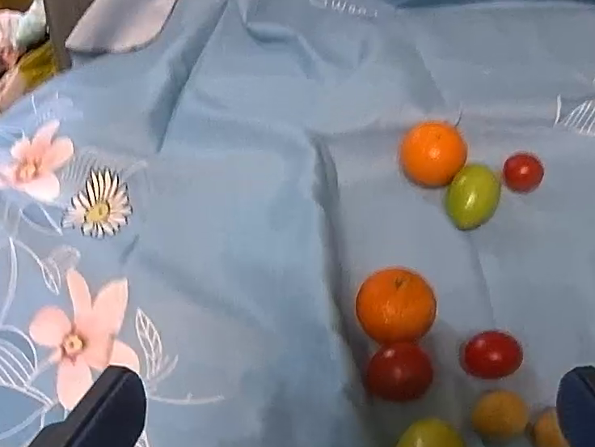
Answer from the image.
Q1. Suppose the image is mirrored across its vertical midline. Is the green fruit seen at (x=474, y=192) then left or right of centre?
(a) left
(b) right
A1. a

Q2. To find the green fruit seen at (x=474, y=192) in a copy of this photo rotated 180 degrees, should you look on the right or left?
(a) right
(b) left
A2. b

